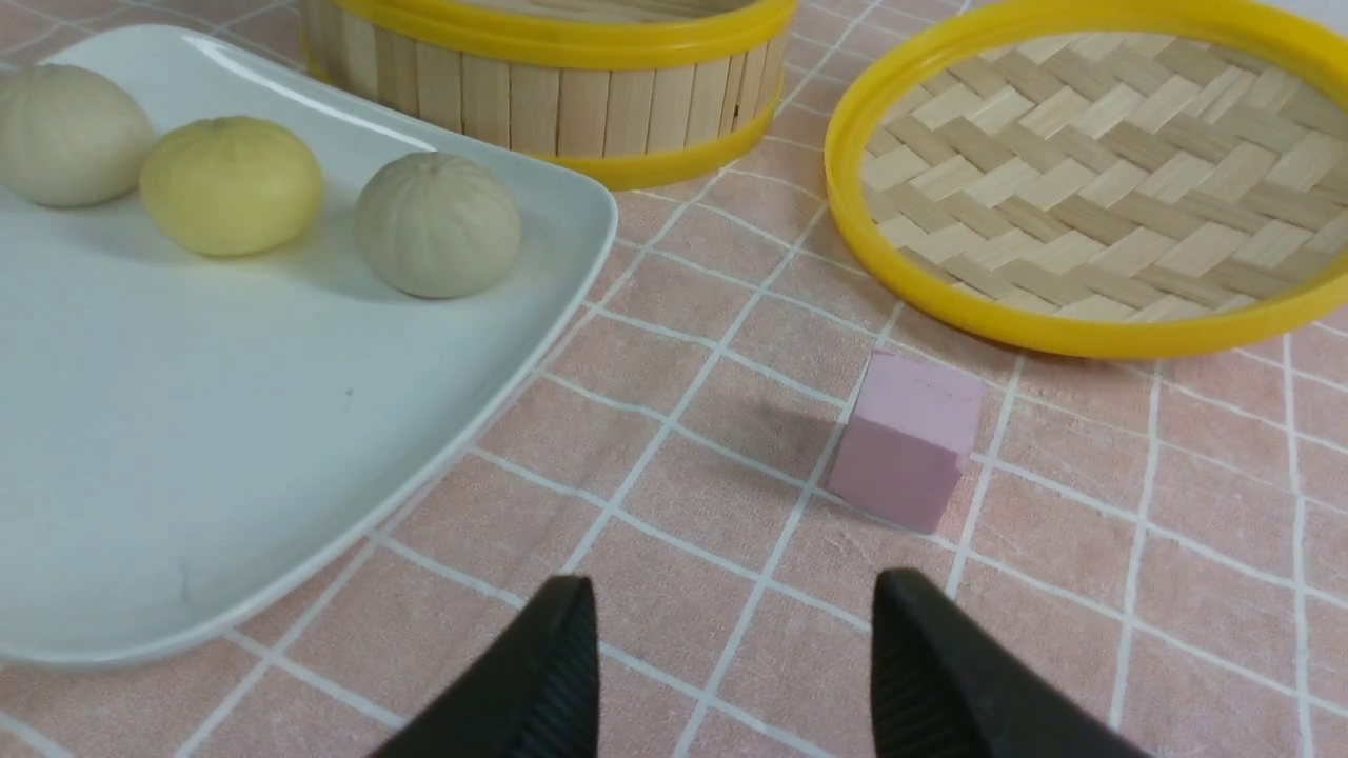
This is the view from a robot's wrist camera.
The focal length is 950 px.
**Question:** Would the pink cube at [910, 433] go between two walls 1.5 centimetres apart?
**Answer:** no

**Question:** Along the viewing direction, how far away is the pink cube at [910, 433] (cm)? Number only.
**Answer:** 27

